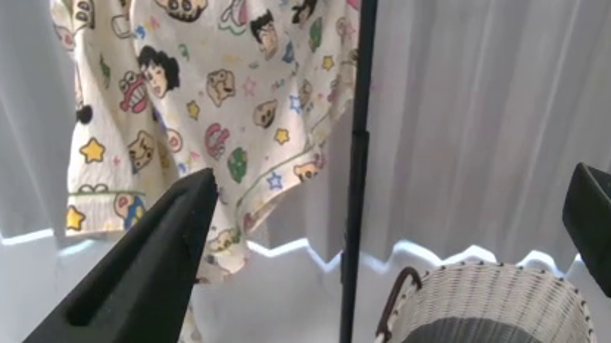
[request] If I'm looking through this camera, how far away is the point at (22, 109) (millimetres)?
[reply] About 1374 millimetres
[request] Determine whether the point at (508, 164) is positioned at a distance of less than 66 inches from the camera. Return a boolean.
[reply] True
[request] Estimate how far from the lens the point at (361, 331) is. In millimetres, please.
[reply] About 1265 millimetres
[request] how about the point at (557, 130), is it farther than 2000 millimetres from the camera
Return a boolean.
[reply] False
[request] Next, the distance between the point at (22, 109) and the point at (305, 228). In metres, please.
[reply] About 0.854 metres
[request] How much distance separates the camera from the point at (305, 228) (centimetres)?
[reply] About 151.4 centimetres
